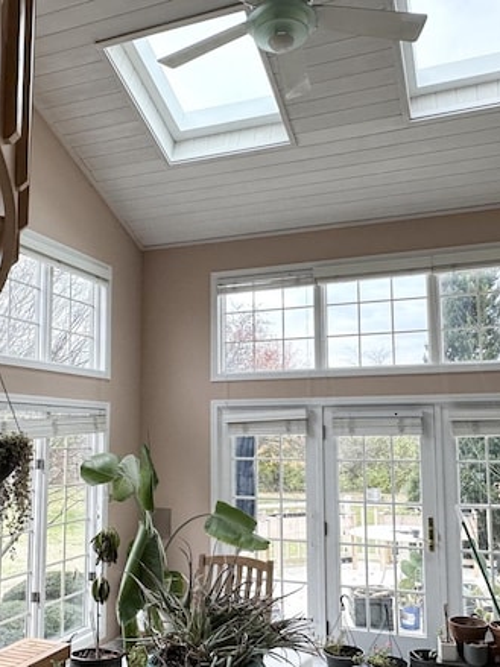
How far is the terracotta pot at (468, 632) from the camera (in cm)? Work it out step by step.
Edges: (449, 626), (488, 626)
True size ~ 22.6 cm
Size in pixels = 488 - 449 = 39 px
Focal length ~ 710 px
Distance from the camera = focal length * true size / size in pixels = 710 * 22.6 / 39 = 411.4 cm
